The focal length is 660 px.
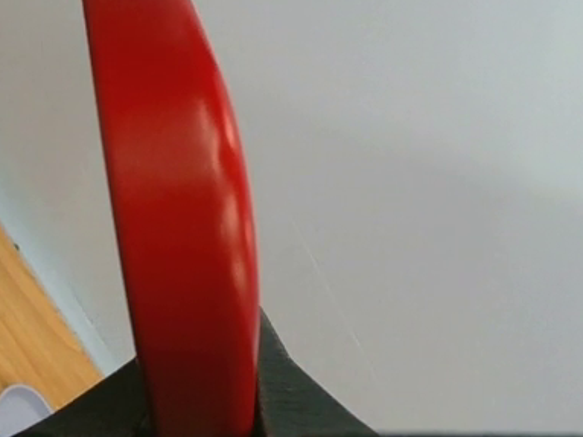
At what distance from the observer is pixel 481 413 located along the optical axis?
67.0cm

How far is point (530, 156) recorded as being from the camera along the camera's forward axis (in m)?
0.577

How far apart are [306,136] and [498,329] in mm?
263

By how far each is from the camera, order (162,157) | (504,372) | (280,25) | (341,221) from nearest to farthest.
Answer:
(162,157)
(280,25)
(341,221)
(504,372)

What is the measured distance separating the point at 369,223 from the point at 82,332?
0.295 meters

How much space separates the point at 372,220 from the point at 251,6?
8.35 inches

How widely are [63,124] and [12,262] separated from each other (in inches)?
5.24

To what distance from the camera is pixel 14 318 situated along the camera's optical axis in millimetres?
540

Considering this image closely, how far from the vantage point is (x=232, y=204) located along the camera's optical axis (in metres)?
0.062

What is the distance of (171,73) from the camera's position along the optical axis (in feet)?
0.205

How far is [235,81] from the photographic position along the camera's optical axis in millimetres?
556

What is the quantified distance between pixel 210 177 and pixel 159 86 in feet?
0.033

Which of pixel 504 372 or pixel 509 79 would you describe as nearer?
pixel 509 79

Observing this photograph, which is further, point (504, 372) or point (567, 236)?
point (504, 372)

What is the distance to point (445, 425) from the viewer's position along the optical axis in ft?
2.214

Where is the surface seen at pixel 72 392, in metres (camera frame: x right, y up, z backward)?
(-0.197, -0.156, -0.572)

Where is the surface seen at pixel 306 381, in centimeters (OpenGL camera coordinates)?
(0.2, -2.4, -9.6)

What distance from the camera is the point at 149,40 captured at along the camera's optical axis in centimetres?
6.5

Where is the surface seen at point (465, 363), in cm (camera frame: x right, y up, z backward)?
(16.8, -14.1, -64.9)

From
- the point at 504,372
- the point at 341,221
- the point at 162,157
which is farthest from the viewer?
the point at 504,372

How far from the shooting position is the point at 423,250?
608mm

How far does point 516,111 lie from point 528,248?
0.418 feet

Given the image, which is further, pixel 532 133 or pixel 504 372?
pixel 504 372
